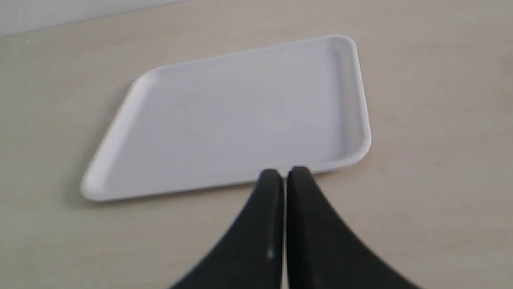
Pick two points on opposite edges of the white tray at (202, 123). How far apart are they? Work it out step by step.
True size ≈ 26.5 cm
Edge pixels: (103, 141), (365, 97)
Apparent size = √((365 − 103)² + (141 − 97)²) = 266 px
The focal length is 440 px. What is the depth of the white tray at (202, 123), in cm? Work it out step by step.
Distance = focal length × true size / apparent size = 440 × 26.5 / 266 = 43.8 cm
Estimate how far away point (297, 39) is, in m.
0.529
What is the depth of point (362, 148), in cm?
35.6
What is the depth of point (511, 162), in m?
0.317
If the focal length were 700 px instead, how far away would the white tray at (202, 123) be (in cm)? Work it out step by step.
Distance = focal length × true size / apparent size = 700 × 26.5 / 266 = 69.7 cm
